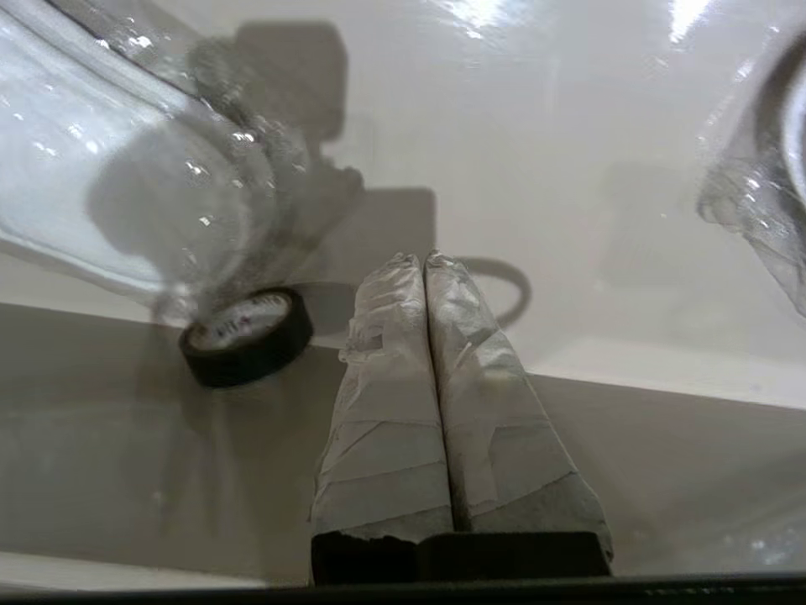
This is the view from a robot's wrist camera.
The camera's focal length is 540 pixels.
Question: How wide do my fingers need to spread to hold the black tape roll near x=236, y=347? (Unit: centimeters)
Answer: 3.6 cm

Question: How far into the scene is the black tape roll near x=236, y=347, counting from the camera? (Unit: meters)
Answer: 0.232 m

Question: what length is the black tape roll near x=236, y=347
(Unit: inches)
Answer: 2.2 in

